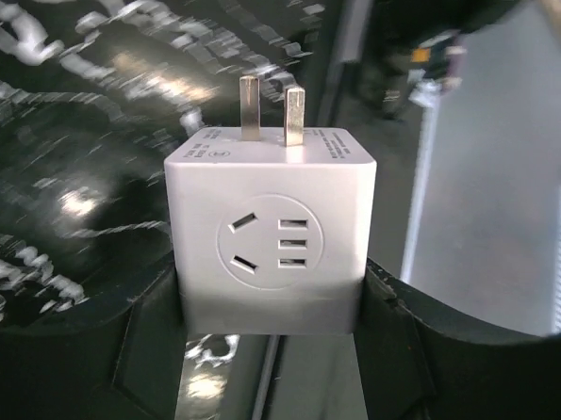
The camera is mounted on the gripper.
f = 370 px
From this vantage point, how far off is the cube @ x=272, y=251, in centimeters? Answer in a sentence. The estimated depth of the cube @ x=272, y=251 from the camera is 10.8 centimeters.
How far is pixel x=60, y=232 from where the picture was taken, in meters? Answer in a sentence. The estimated depth of pixel x=60, y=232 from the camera is 0.215 meters.
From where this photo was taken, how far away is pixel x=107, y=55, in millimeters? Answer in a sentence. The camera is separated from pixel x=107, y=55 by 235 millimeters.
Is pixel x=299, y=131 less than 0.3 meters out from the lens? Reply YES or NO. YES.
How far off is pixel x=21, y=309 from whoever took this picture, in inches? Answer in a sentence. The range from the camera to pixel x=21, y=309 is 7.9 inches.
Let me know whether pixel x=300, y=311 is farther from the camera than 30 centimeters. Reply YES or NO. NO.
